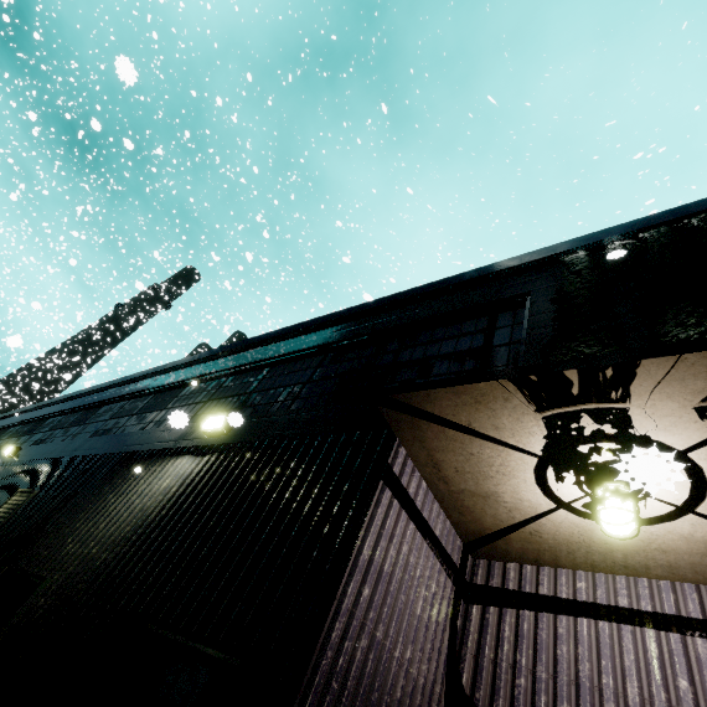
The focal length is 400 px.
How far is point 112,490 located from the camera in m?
5.68

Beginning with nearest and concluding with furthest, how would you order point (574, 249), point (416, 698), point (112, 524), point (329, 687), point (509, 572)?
1. point (329, 687)
2. point (416, 698)
3. point (509, 572)
4. point (574, 249)
5. point (112, 524)

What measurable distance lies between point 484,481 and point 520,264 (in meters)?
2.77

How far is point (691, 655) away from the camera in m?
2.95

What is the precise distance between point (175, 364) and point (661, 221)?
914cm

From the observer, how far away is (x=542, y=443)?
2953 millimetres

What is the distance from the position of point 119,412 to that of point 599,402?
391 inches

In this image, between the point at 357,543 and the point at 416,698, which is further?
the point at 416,698

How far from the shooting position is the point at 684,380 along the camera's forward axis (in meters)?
2.26

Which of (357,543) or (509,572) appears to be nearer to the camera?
(357,543)

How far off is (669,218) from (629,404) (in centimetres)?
273

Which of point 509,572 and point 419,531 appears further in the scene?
point 509,572

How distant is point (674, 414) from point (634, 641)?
2173 mm

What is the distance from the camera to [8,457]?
10619 mm

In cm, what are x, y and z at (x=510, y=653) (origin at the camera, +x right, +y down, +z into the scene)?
(144, 275, 352)

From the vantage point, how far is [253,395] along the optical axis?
635 cm

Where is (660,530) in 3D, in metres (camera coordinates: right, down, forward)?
(2.42, 1.40, 3.05)

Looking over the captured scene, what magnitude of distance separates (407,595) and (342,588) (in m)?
0.90

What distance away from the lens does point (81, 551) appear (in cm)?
471

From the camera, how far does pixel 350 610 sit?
2659 mm

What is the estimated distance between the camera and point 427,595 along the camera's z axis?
137 inches

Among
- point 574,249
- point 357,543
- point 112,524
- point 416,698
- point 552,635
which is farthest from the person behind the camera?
point 112,524

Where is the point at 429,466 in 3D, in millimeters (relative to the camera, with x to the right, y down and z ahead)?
(713, 1066, 3650)
